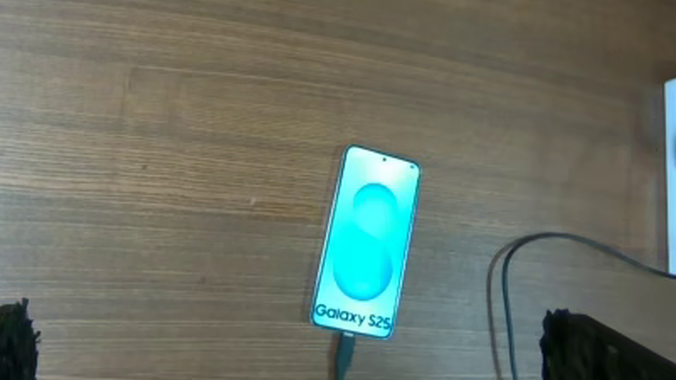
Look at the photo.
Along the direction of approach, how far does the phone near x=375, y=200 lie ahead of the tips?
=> About 31cm, forward only.
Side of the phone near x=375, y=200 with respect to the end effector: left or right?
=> I'm going with right.
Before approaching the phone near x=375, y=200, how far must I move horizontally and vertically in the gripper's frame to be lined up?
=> The gripper should go 6cm to the right and 16cm down.
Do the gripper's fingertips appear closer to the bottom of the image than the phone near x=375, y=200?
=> Yes.
